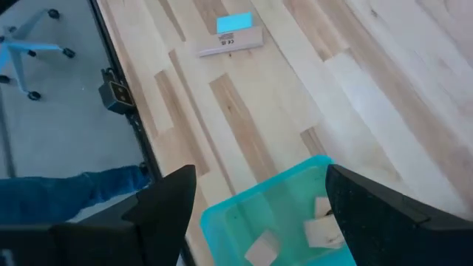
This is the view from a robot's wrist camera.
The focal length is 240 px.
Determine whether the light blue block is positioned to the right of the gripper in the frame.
nope
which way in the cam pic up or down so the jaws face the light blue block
up
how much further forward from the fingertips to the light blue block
0.357 m
